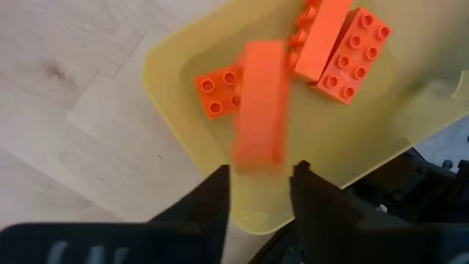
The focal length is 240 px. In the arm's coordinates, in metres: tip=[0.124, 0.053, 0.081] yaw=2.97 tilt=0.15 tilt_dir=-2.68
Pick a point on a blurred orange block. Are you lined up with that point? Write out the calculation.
Blurred orange block: pixel (261, 103)
Spot straight below the gripper: (252, 159)
Gap right in the picture ≈ 0.006 m
Gap up in the picture ≈ 0.028 m
Picture right, in the arm's axes = (cos(yaw), sin(yaw)) = (cos(2.97), sin(2.97)) = (-0.985, 0.171)
Picture up, in the arm's axes = (-sin(yaw), cos(yaw)) = (-0.171, -0.985)
Move = gap right · picture right + gap up · picture up = 0.006 · (-0.985, 0.171) + 0.028 · (-0.171, -0.985) = (-0.011, -0.027) m
New position = tip + move = (0.124, 0.053) + (-0.011, -0.027) = (0.113, 0.026) m
Distance to move = √((-0.011)² + (-0.027)²) = 0.029 m
Lined up (within 0.02 m)? 0.029 ≥ 0.02, so no
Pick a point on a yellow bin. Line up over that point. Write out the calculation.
Yellow bin: pixel (183, 66)
Spot straight below the gripper: (252, 159)
Gap right in the picture ≈ -0.041 m
Gap up in the picture ≈ 0.048 m
Picture right, in the arm's axes = (cos(yaw), sin(yaw)) = (cos(2.97), sin(2.97)) = (-0.985, 0.171)
Picture up, in the arm's axes = (-sin(yaw), cos(yaw)) = (-0.171, -0.985)
Move = gap right · picture right + gap up · picture up = -0.041 · (-0.985, 0.171) + 0.048 · (-0.171, -0.985) = (0.032, -0.054) m
New position = tip + move = (0.124, 0.053) + (0.032, -0.054) = (0.156, -0.001) m
Distance to move = √(0.032² + (-0.054)²) = 0.063 m
Lined up before moving (within 0.02 m)? 0.063 ≥ 0.02, so no
